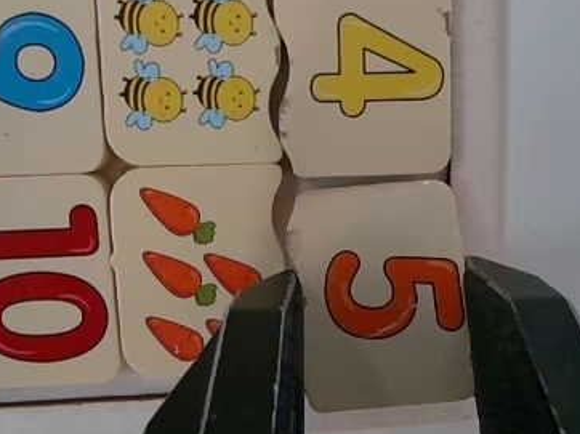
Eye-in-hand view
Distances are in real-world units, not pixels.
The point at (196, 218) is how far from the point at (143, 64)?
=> 2.5 cm.
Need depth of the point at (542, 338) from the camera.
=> 7.1 cm.
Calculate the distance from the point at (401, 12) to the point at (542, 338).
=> 5.4 cm.
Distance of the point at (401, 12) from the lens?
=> 9.6 cm.
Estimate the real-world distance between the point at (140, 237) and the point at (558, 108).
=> 7.2 cm.
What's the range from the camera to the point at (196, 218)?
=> 10.2 cm.
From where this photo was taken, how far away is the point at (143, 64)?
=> 9.8 cm.
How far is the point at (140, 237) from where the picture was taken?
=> 10.2 cm.
